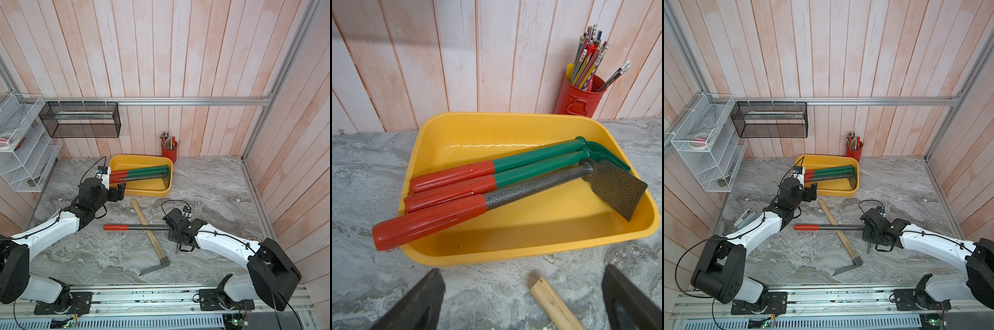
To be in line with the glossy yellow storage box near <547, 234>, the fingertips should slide 4.0 cm right.
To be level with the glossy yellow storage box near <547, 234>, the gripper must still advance 15.7 cm.
